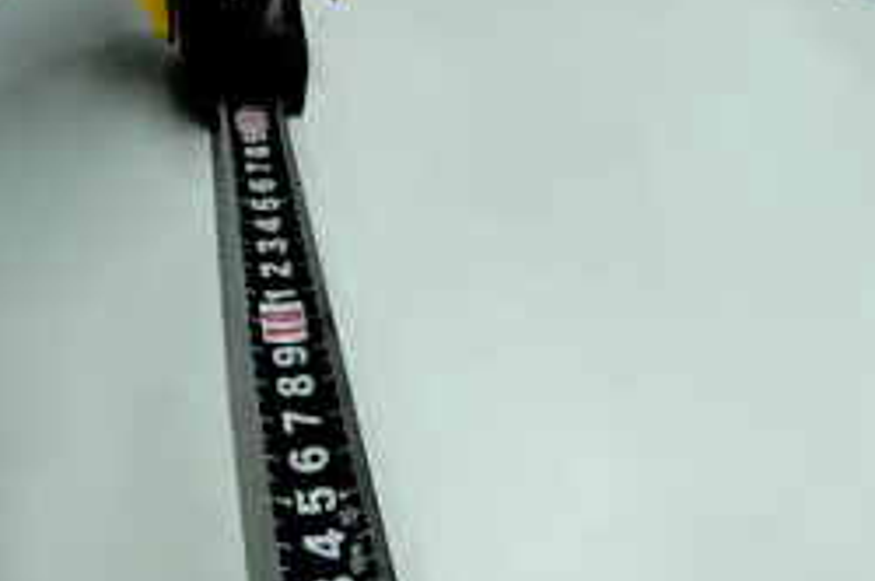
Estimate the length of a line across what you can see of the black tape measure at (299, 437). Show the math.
True size ≈ 2.7 cm
Opposite edges: (242, 449), (355, 426)
Size in the image = √((355 − 242)² + (449 − 426)²) = 115 px
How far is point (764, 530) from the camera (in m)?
0.147
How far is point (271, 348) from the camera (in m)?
0.187
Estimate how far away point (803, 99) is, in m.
0.275
